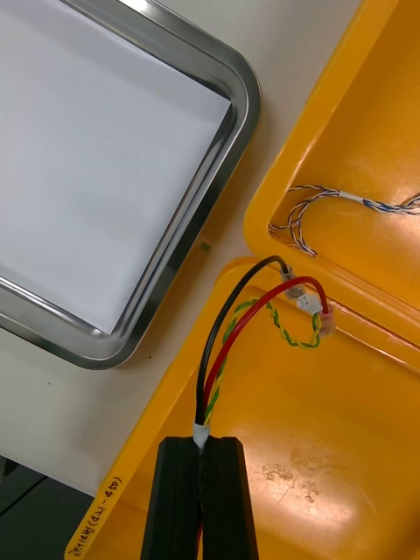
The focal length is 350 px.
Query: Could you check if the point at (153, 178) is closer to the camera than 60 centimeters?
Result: Yes.
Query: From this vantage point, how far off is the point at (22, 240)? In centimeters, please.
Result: Roughly 28.5 centimeters.
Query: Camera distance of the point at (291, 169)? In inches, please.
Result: Roughly 8.0 inches.
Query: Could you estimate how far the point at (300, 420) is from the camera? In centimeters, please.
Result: Roughly 31.5 centimeters.
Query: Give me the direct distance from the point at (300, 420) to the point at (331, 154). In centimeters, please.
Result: Roughly 23.1 centimeters.
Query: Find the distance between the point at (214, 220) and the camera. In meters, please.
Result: Roughly 0.279 meters.
